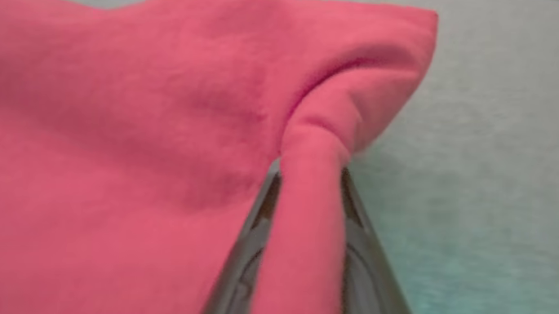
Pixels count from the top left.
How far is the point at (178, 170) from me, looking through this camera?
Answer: 10.9 centimetres
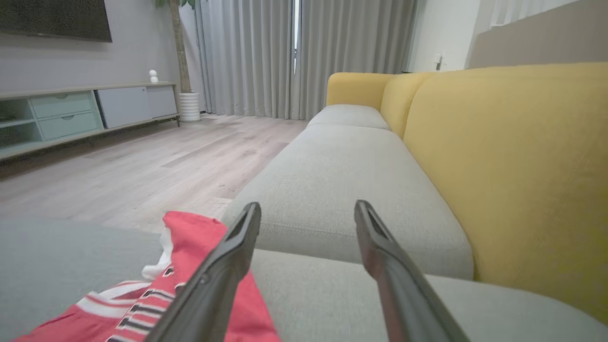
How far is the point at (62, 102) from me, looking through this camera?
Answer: 158.1 centimetres
